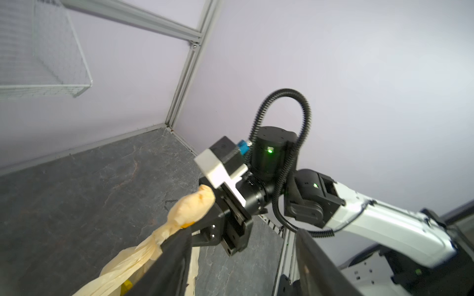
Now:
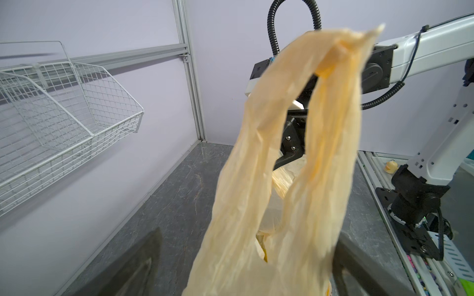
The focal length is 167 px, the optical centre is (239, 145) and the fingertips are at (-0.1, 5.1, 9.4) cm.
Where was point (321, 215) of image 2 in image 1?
out of view
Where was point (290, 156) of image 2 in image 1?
[205, 241]
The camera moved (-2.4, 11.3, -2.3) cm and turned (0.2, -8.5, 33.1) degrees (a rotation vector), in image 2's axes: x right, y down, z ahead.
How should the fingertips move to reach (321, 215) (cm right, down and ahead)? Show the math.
Same point in image 1: out of view, so can't triangulate
Estimated depth ≈ 7.6 cm
Right of the camera ≈ 3.7 cm
Down from the camera ≈ 3.0 cm
From the fingertips = (right, down, depth) − fingertips = (3.7, 3.0, 7.6) − (-0.1, 5.1, 9.4) = (3.8, -2.1, -1.8) cm
Would closing now pinch that exact spot? no
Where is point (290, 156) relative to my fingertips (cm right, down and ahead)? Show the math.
Same point in image 1: (205, 241)
Lens distortion: small
Corrected for the turn = (205, 241) rotated by (-0.2, 8.5, -33.1) degrees = (287, 238)
Shift in y = 238 − 156 = 82 px
Pixels from centre = 238 − 145 = 93 px
Depth = (focal length × move down − pixels from centre × move ahead) ÷ shift = (167 × 11.3 − 93 × (-2.3)) ÷ 82 = (1887.1 − (-213.9)) ÷ 82 = 2101 ÷ 82 = 25.6 cm
Right of the camera = (x − centre x) × depth ÷ focal length = (290 − 239) × 25.6 ÷ 167 = 7.8 cm
Down from the camera = (y − centre y) × depth ÷ focal length = (156 − 145) × 25.6 ÷ 167 = 1.7 cm
From the fingertips = (right, down, depth) − fingertips = (7.8, 1.7, 25.6) − (-0.1, 5.1, 9.4) = (7.9, -3.4, 16.2) cm
Would closing now pinch that exact spot? no
